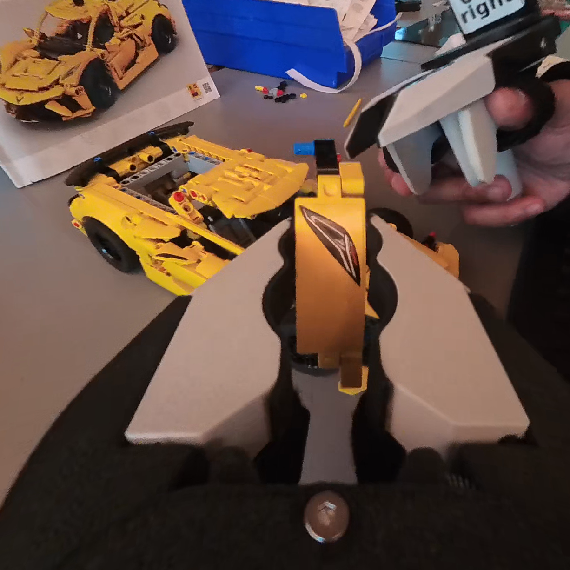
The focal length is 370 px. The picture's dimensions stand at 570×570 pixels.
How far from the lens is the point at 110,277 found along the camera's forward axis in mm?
290

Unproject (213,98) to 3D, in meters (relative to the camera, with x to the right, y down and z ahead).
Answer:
(-0.093, -0.257, 0.512)

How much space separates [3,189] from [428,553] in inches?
17.73

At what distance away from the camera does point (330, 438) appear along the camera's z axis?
195mm

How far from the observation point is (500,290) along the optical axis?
24.6cm

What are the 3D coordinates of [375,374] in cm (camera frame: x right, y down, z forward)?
(2.1, 1.9, 8.1)

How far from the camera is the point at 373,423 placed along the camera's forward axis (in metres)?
0.196

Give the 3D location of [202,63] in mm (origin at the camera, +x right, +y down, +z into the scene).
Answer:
(-104, -293, 492)

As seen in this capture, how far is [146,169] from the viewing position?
296mm

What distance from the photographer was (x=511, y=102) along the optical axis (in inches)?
6.22

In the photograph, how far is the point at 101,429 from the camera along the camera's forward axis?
7.1 centimetres

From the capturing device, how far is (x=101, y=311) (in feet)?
0.881

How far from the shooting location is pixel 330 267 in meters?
0.125

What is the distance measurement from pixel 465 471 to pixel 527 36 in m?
0.187
